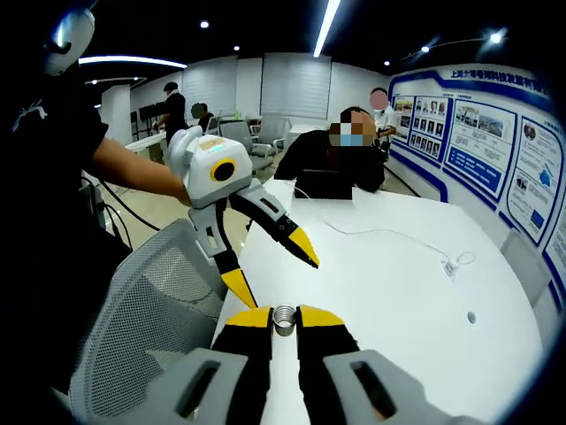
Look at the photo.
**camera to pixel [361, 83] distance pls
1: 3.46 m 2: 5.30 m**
1

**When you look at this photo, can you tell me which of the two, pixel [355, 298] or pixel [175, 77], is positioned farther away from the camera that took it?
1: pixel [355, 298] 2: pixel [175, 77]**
2

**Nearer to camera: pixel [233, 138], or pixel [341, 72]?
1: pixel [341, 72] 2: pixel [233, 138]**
2

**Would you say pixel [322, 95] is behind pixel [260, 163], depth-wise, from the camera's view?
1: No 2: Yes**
2

